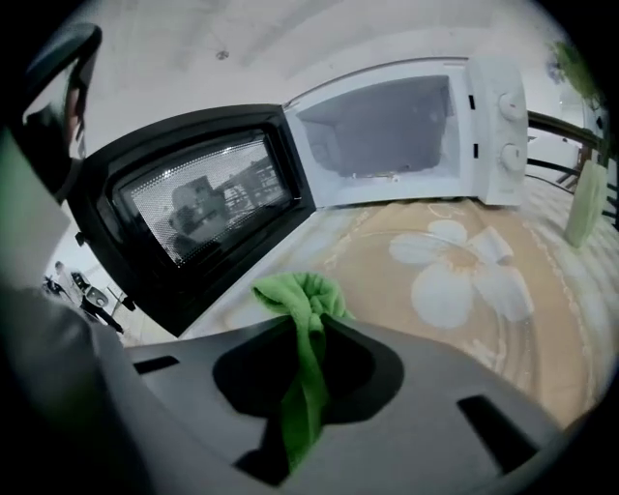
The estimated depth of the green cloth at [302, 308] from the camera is 4.0 inches.
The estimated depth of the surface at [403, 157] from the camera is 12.9 inches.
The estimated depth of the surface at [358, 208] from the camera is 11.9 inches.
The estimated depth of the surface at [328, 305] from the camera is 4.4 inches.
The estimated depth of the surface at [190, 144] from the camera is 5.2 inches.
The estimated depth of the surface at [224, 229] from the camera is 7.7 inches.
